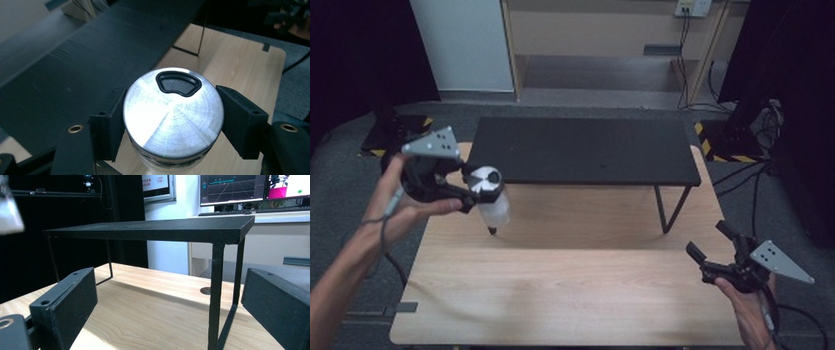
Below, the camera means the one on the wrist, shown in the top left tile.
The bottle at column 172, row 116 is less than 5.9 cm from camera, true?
No

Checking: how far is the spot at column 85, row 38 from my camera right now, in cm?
About 33.2 cm

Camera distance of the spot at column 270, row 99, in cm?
About 47.4 cm

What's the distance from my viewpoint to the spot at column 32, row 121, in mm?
About 230 mm

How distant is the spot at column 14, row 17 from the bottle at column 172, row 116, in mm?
About 2001 mm

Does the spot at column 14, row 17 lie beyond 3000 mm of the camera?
No

